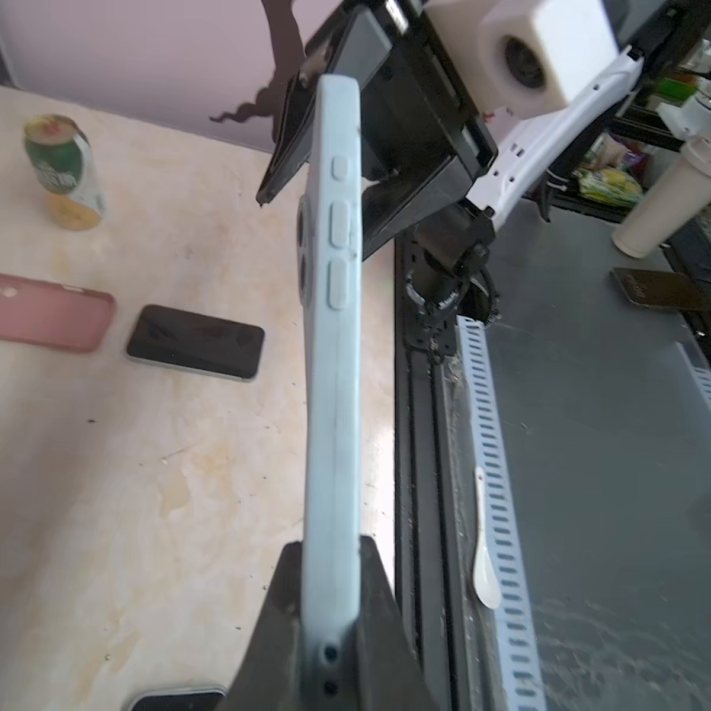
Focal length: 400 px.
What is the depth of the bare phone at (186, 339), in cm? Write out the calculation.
True size: about 14.6 cm
Edge pixels: (134, 329), (259, 355)
Size in the image = sqrt((259 - 134)^2 + (355 - 329)^2) = 128 px
Depth = focal length * true size / size in the image = 400 * 14.6 / 128 = 45.6 cm
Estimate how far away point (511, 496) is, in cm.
43.6
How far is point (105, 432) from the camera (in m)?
0.396
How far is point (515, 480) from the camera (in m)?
0.448
